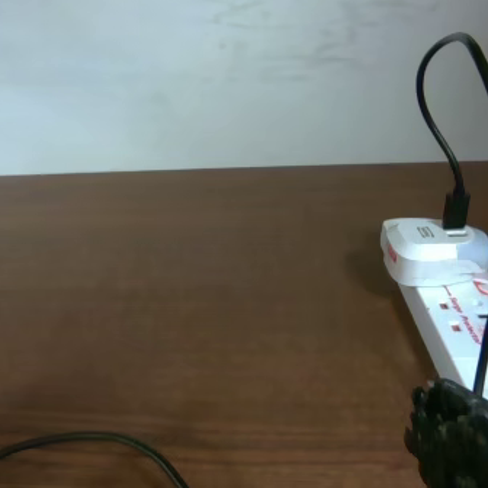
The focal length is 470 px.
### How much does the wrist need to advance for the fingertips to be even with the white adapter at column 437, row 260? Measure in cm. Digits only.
22.3

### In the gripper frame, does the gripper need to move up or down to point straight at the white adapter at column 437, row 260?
down

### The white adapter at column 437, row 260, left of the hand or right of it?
right

